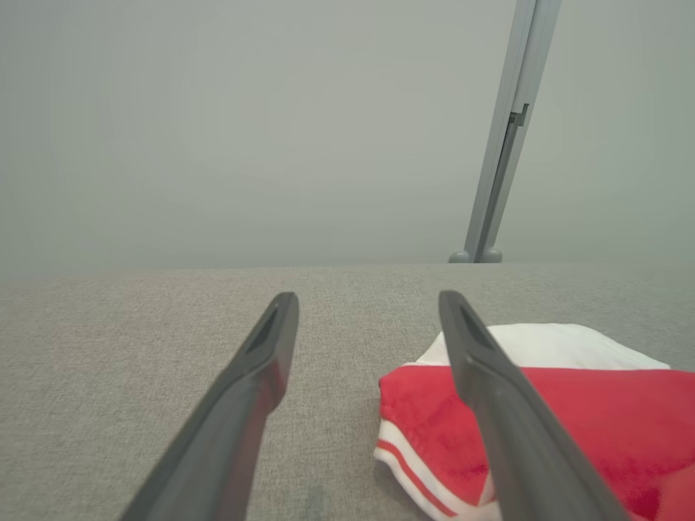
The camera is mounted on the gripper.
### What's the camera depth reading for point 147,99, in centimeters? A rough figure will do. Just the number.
52

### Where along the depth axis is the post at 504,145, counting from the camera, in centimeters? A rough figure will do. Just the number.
60

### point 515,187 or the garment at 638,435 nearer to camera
garment at 638,435

